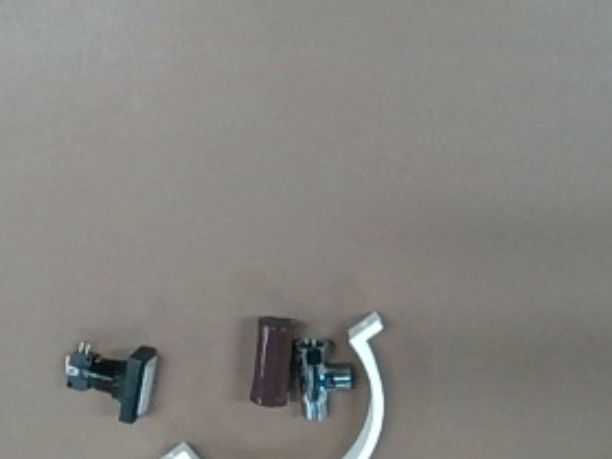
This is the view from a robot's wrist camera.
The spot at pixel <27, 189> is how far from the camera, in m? 0.607 m.
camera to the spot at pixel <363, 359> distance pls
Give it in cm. Roughly 61.6 cm.
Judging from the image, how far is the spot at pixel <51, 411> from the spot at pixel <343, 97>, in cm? Approximately 32.1 cm.
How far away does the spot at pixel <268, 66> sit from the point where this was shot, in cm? Estimated at 60.5 cm.
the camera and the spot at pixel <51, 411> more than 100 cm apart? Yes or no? No
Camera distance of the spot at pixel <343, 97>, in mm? The camera is 612 mm from the spot at pixel <343, 97>.
